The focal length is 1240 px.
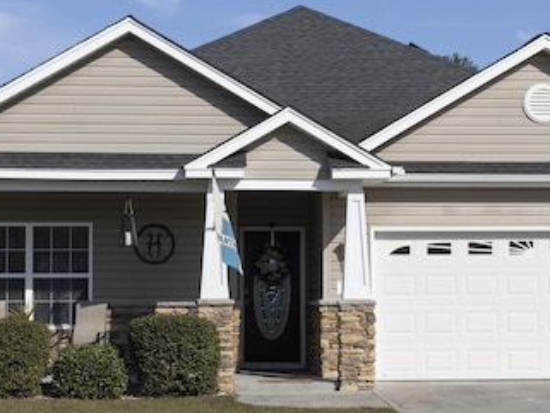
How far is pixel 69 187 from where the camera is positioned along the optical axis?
56.2 feet

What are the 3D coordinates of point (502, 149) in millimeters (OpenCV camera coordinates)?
(3381, -839, 18272)

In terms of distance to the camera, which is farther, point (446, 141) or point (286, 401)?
point (446, 141)

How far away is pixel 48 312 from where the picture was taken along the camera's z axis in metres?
18.2

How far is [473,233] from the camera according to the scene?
1793 centimetres

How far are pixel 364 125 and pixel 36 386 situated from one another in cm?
664

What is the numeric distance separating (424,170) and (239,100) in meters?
2.89

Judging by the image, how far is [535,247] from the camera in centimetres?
1800

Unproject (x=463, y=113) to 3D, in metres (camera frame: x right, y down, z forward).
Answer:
(2.80, -1.37, 18.29)

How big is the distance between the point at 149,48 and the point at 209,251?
3493 millimetres

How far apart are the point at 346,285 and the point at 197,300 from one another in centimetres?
203

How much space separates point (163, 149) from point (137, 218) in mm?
1110

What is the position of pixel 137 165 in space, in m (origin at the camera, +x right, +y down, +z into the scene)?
(-1.90, -0.57, 17.21)

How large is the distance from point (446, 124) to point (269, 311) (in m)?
4.23

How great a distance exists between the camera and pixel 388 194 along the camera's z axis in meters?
17.9

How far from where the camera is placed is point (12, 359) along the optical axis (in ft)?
51.8

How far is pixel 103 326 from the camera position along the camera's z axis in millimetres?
17561

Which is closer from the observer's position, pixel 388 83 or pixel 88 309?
pixel 88 309

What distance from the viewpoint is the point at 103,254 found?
18.3 metres

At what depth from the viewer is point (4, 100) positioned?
17716 mm

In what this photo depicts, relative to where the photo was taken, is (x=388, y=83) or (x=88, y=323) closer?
(x=88, y=323)
